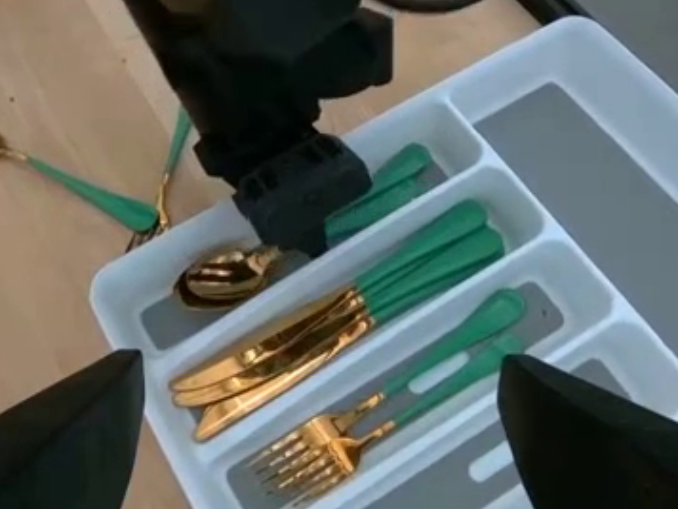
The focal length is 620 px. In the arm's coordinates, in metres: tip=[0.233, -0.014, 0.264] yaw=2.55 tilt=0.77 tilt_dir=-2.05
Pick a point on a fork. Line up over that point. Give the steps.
Fork: pixel (322, 452)
Where the gripper would land: (330, 479)
Error right in the image ≈ -0.004 m
Error up in the image ≈ 0.014 m
Image right, in the arm's axes = (cos(yaw), sin(yaw)) = (cos(2.55), sin(2.55)) = (-0.830, 0.558)
Image up, in the arm's axes = (-sin(yaw), cos(yaw)) = (-0.558, -0.830)
Move = error right × image right + error up × image up = -0.004 × (-0.830, 0.558) + 0.014 × (-0.558, -0.830) = (-0.004, -0.014) m
Goal = tip + move = (0.233, -0.014) + (-0.004, -0.014) = (0.229, -0.028) m
Distance to move = √((-0.004)² + (-0.014)²) = 0.015 m
Lined up to begin with (within 0.02 m)? 0.015 < 0.02, so yes
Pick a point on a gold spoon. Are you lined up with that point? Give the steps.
Gold spoon: pixel (223, 277)
Where the gripper would land: (330, 479)
Error right in the image ≈ -0.062 m
Error up in the image ≈ 0.115 m
Image right, in the arm's axes = (cos(yaw), sin(yaw)) = (cos(2.55), sin(2.55)) = (-0.830, 0.558)
Image up, in the arm's axes = (-sin(yaw), cos(yaw)) = (-0.558, -0.830)
Move = error right × image right + error up × image up = -0.062 × (-0.830, 0.558) + 0.115 × (-0.558, -0.830) = (-0.013, -0.130) m
Goal = tip + move = (0.233, -0.014) + (-0.013, -0.130) = (0.220, -0.144) m
Distance to move = √((-0.013)² + (-0.130)²) = 0.131 m
Lined up (within 0.02 m)? 0.131 ≥ 0.02, so no
